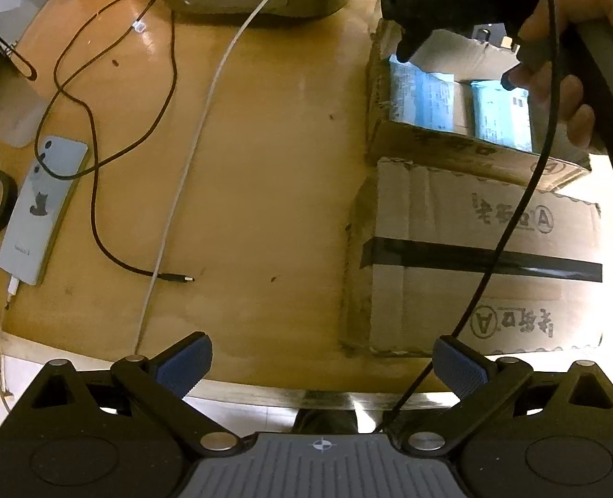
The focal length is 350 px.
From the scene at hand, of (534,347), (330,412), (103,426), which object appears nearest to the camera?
(103,426)

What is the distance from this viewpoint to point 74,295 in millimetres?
292

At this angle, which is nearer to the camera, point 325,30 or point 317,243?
point 317,243

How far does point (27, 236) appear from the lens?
288 mm

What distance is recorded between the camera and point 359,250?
0.260 metres

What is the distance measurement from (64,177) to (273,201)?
213 mm

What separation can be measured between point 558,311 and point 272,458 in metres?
0.271

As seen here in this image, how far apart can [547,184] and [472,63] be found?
158 millimetres

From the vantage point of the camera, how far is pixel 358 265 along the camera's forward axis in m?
0.259

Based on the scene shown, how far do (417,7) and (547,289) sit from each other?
0.226m

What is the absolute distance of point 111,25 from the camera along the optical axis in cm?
35.7

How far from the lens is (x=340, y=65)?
0.355m

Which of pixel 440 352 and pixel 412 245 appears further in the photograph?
pixel 412 245

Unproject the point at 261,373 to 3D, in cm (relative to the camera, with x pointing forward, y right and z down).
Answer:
(29.2, -4.0, 10.8)

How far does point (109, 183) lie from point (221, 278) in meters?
0.158

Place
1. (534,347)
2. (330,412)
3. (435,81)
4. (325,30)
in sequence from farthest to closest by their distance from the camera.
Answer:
(325,30) > (435,81) > (330,412) > (534,347)

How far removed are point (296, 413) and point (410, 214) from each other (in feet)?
0.629

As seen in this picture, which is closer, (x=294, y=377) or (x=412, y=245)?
(x=412, y=245)

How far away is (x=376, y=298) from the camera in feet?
0.718

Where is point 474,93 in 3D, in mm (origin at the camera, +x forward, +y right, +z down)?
(341, 190, -179)

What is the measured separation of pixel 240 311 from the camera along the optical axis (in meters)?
0.301

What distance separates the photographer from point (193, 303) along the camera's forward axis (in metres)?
0.299

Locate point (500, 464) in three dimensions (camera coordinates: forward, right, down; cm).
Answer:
(4.7, 3.4, 3.8)
